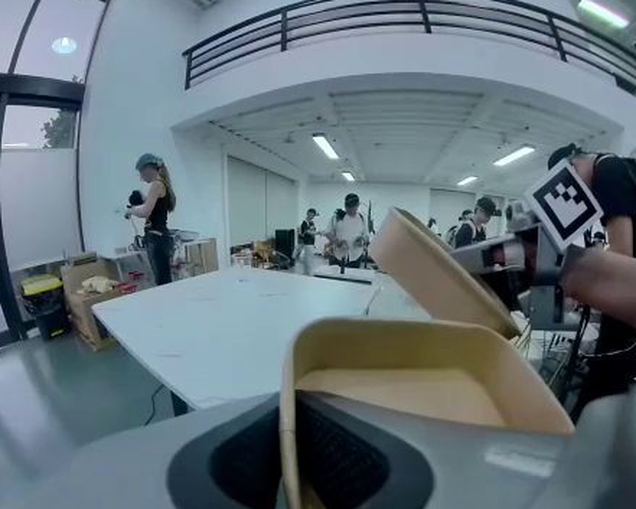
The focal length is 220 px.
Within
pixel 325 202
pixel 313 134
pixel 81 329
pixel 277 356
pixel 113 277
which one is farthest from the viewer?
pixel 325 202

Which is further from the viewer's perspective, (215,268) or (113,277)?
(215,268)

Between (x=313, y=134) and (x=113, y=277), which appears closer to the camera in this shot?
(x=113, y=277)

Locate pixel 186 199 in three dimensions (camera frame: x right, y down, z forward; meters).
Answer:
(-1.921, -0.883, 2.901)

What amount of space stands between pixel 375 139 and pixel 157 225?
13.502 feet

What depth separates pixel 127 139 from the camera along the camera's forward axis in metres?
1.936

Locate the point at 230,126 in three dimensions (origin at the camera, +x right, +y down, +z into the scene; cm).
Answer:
(-141.3, -224.7, 334.4)

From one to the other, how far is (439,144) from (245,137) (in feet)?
12.188

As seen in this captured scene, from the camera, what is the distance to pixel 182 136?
2712 millimetres

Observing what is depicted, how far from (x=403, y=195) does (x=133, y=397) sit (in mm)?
6504

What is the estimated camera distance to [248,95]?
7.001 feet

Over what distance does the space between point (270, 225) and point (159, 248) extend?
3.932 m

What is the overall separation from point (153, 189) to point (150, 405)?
5.411 feet

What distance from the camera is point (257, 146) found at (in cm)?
446.9

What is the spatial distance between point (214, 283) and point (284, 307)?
35.2 centimetres

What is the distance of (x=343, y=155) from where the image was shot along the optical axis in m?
4.926

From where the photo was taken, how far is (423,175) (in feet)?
18.106

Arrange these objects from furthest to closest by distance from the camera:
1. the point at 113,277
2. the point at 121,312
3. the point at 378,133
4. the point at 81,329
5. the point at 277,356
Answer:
the point at 378,133
the point at 113,277
the point at 81,329
the point at 121,312
the point at 277,356

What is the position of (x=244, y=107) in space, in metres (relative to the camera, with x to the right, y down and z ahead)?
(-0.823, -1.825, 2.364)

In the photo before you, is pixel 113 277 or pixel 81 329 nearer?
pixel 81 329

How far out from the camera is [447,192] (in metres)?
5.727

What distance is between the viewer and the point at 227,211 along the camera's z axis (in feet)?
12.204

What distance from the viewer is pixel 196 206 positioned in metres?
3.090
